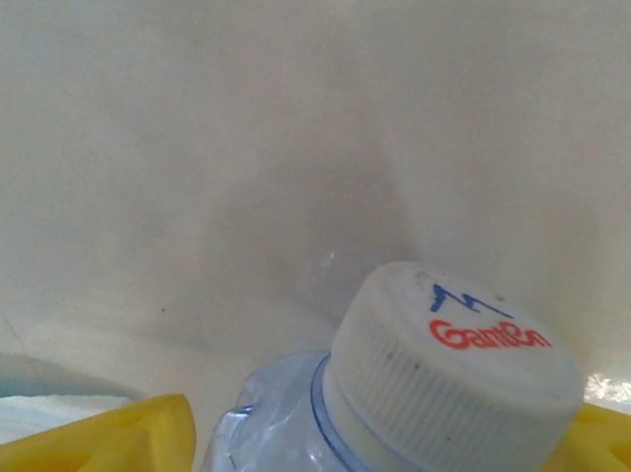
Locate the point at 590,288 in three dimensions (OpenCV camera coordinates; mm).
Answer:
(51, 10, 86)

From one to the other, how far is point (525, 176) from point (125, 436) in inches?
3.03

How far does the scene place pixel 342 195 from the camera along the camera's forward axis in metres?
0.09

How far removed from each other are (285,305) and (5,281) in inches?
2.48

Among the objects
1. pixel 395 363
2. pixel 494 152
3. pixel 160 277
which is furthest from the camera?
pixel 160 277

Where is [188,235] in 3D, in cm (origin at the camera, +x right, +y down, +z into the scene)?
(-2.5, 0.0, 9.8)

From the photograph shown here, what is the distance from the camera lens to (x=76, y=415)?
0.11m

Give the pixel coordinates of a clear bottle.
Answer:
[262, 467]

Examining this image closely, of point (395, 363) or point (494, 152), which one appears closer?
point (395, 363)

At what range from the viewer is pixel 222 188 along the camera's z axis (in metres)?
0.09

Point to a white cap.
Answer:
(448, 370)

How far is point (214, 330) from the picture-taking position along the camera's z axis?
10.4 cm

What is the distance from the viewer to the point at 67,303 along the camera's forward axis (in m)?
0.11

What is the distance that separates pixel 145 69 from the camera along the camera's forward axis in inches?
3.46

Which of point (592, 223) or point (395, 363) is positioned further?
point (592, 223)

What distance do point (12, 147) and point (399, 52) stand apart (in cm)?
7.6

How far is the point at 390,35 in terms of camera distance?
0.257 feet

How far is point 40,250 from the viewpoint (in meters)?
0.10

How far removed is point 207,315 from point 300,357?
2.1 centimetres
